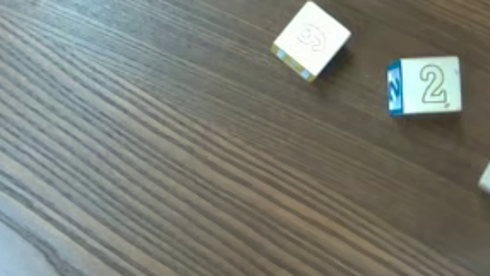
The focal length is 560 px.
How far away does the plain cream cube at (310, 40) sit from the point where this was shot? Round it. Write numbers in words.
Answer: Twelve inches
